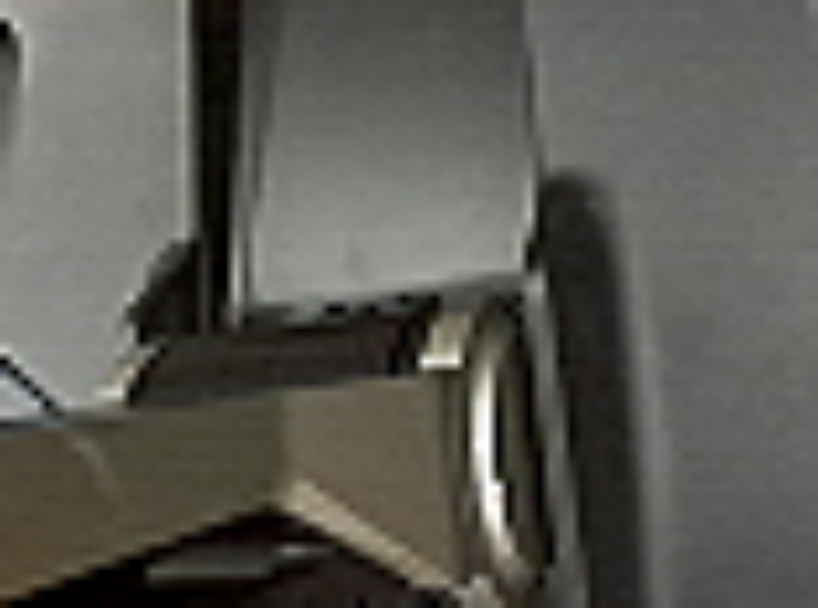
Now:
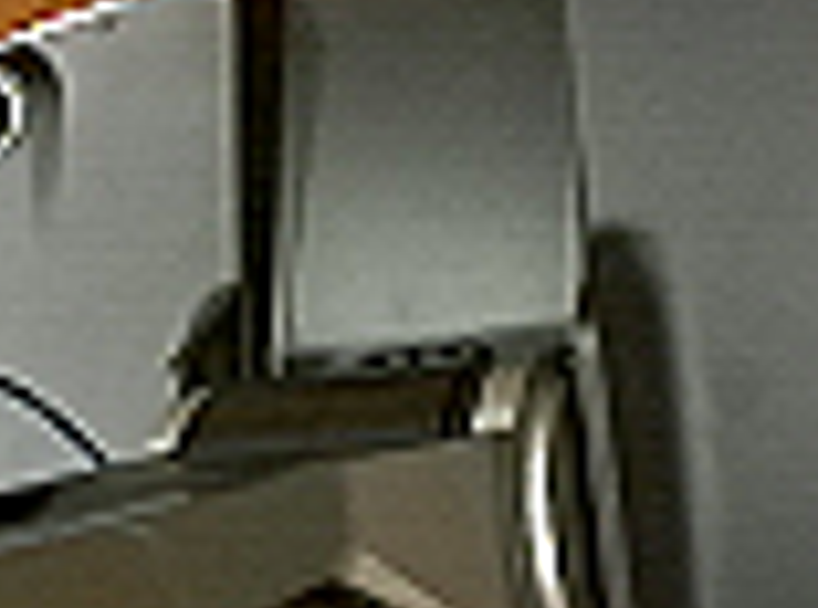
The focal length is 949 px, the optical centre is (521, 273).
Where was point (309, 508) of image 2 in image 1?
[247, 432]
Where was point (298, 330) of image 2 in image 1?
[256, 286]
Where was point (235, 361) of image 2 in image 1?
[193, 316]
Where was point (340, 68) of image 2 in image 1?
[299, 25]
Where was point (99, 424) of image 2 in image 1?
[51, 372]
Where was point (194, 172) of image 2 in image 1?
[151, 129]
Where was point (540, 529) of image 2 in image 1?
[486, 466]
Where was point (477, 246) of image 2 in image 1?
[434, 200]
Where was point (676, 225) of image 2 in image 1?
[627, 173]
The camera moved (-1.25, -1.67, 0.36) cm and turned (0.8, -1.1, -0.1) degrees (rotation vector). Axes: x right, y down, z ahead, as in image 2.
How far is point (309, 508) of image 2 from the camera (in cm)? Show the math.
Match in image 1: (247, 432)
Lens distortion: small
Corrected for the turn = (247, 432) rotated by (-0.8, 1.1, 0.1) degrees = (266, 444)
Disparity in y = 444 - 508 = -64 px
Pixels from centre = 444 - 273 = 171 px
Depth = (focal length * move down - pixels from centre * move ahead) / disparity = (949 * (-1.67) - 171 * 0.36) / (-64) = (-1584.83 - 61.56) / (-64) = -1646.39 / (-64) = 25.7 cm
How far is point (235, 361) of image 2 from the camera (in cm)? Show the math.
Match in image 1: (193, 316)
Lens distortion: small
Corrected for the turn = (193, 316) rotated by (-0.8, 1.1, 0.1) degrees = (213, 328)
Disparity in y = 328 - 361 = -33 px
Pixels from centre = 328 - 273 = 55 px
Depth = (focal length * move down - pixels from centre * move ahead) / disparity = (949 * (-1.67) - 55 * 0.36) / (-33) = (-1584.83 - 19.8) / (-33) = -1604.63 / (-33) = 48.6 cm
